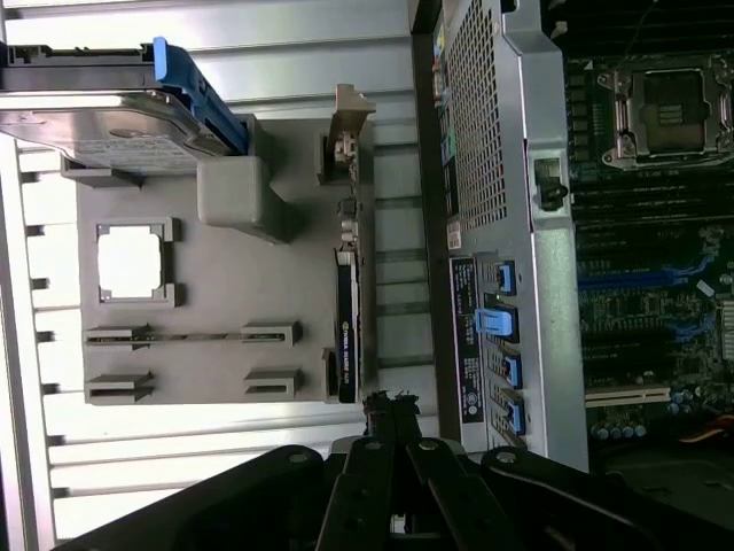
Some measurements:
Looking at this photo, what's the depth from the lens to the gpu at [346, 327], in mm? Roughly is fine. 261
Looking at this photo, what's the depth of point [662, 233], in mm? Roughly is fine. 321
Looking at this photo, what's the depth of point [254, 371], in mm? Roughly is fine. 334
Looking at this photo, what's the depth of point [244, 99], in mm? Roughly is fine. 334
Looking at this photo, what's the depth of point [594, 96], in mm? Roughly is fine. 316
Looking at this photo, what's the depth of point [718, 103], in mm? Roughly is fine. 317
